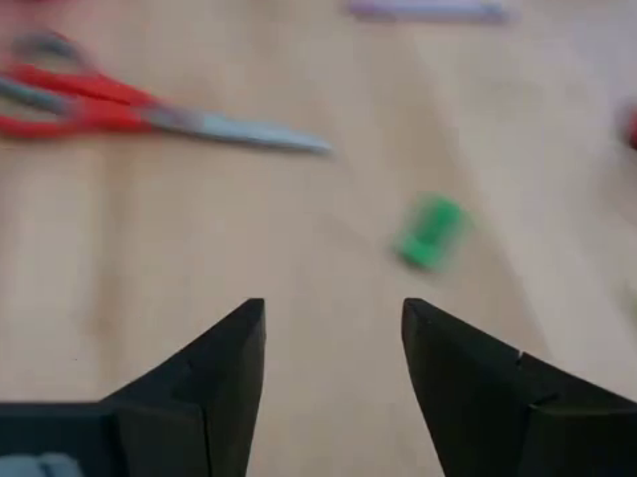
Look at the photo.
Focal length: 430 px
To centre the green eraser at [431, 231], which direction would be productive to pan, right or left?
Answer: Right.
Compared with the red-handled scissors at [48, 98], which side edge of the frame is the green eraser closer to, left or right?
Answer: Right.
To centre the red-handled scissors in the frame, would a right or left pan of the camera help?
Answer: Left.
